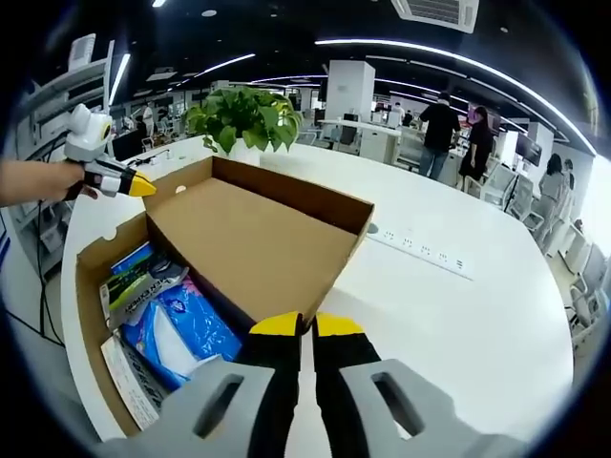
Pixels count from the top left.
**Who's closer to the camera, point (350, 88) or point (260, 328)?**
Point (260, 328)

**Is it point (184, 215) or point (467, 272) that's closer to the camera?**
Point (184, 215)

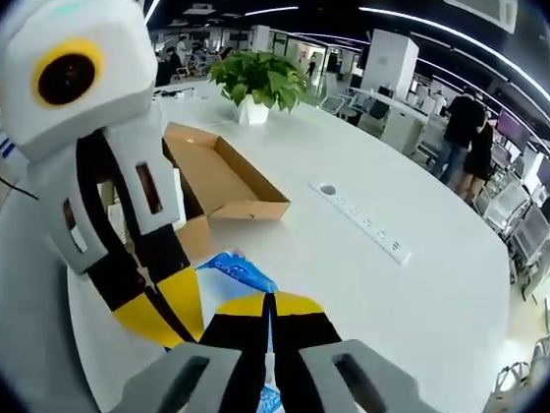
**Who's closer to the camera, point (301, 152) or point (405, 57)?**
Point (301, 152)

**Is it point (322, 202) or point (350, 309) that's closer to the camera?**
Point (350, 309)

